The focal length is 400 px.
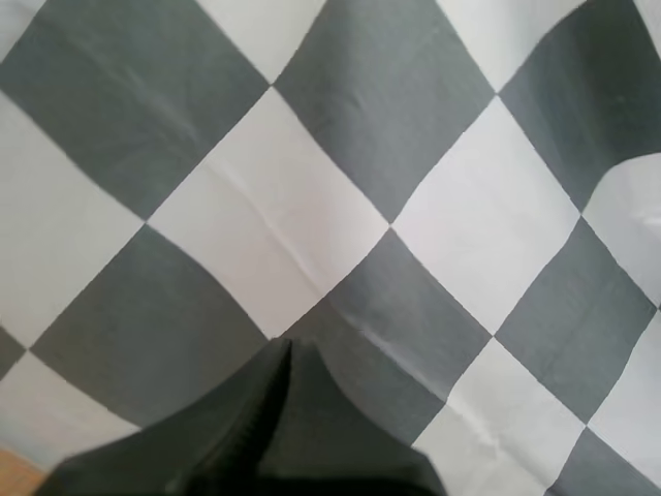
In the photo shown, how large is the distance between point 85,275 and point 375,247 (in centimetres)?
24.4

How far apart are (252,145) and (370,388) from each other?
0.230 meters

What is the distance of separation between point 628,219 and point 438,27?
0.282 m

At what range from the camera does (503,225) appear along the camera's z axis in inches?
14.47

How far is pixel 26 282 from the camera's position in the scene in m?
0.332

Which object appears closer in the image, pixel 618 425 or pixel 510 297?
pixel 510 297

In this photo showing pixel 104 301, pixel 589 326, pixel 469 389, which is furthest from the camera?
pixel 589 326

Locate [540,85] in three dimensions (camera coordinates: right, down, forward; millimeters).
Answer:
(182, -145, 357)

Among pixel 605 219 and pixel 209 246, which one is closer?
pixel 209 246

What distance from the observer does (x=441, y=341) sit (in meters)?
0.360

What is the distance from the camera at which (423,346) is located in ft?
1.166

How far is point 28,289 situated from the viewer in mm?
334

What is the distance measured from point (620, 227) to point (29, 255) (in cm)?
55.2

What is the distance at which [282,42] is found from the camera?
1.001ft

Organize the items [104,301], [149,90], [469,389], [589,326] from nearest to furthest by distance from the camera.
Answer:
1. [149,90]
2. [104,301]
3. [469,389]
4. [589,326]

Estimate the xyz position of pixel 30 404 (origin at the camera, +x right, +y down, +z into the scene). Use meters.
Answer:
(-0.279, 0.143, 0.361)

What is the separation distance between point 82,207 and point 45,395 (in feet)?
0.593

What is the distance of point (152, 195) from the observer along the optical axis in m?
0.326

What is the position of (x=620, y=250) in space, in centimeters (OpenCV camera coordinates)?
(29.3, 0.4, 41.2)

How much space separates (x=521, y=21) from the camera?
1.110 ft

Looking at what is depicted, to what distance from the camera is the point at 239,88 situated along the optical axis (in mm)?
313

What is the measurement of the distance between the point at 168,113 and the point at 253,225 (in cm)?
11.0

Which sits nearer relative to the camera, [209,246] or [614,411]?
[209,246]
